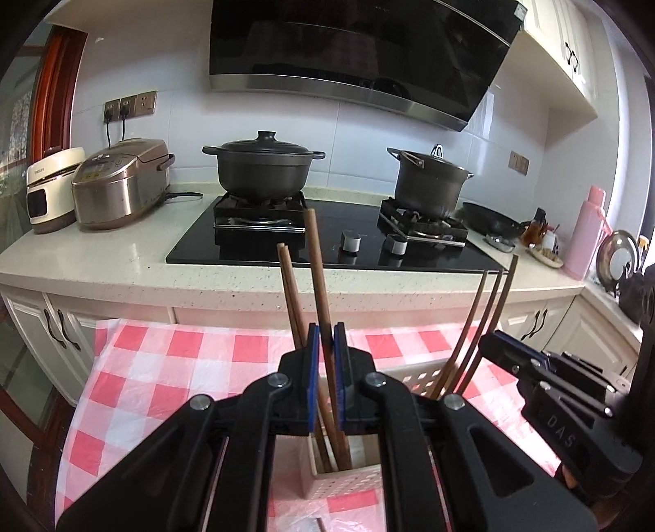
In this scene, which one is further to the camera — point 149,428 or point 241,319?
point 241,319

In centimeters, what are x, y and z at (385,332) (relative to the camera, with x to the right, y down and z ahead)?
(11.1, 11.8, 45.5)

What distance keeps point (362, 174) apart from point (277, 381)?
0.919 metres

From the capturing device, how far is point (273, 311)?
0.379 meters

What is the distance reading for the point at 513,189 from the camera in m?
1.017

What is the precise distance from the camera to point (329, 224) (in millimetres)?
628

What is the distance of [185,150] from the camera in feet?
2.377

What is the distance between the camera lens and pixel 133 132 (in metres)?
0.631

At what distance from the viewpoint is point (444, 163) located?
0.544 meters

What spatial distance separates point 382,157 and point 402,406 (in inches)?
37.33

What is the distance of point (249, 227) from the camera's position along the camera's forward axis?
530 mm

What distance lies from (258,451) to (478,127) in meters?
1.247

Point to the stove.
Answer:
(324, 242)

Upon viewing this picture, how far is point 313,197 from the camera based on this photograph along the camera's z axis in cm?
87.9

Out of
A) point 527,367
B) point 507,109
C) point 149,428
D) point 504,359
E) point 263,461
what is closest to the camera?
point 263,461

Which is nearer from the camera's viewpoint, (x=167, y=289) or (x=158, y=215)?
(x=167, y=289)

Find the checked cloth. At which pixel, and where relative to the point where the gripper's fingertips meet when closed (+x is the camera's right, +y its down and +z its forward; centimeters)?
(172, 368), offset (-23.0, 11.4, 17.6)

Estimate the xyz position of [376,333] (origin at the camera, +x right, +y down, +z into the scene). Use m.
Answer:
(0.092, 0.117, 0.449)

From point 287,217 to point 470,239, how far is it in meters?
0.611
